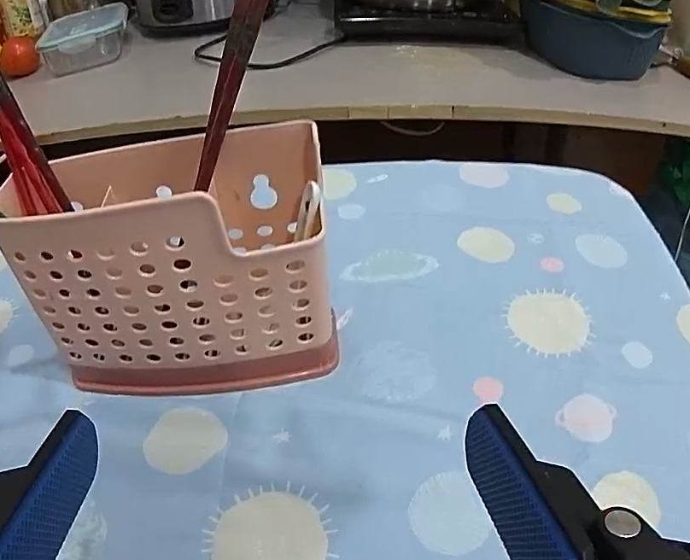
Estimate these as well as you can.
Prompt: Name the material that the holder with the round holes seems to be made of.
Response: Plastic

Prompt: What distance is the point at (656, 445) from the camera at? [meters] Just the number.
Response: 0.277

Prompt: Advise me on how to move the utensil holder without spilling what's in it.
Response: Grip it firmly by its sides and keep it upright as you lift it.

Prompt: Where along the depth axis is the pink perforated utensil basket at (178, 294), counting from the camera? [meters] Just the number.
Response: 0.273

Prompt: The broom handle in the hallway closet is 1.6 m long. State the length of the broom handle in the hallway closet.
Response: The broom handle is 1.6 m long.

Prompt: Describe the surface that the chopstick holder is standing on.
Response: A table with a blue planet-patterned cloth

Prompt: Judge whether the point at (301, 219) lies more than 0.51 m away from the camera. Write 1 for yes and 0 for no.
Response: 0

